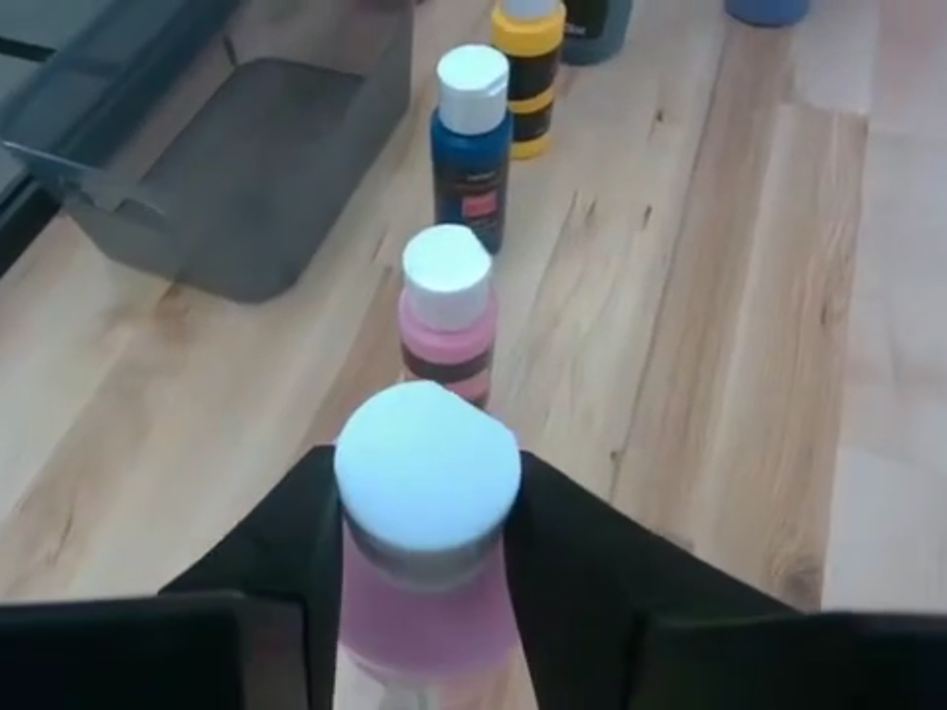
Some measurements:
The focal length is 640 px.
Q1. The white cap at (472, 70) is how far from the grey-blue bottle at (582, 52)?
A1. approx. 18.1 centimeters

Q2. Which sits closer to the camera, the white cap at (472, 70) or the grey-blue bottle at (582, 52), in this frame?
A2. the white cap

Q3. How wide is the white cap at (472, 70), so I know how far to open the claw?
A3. approx. 2.4 centimeters

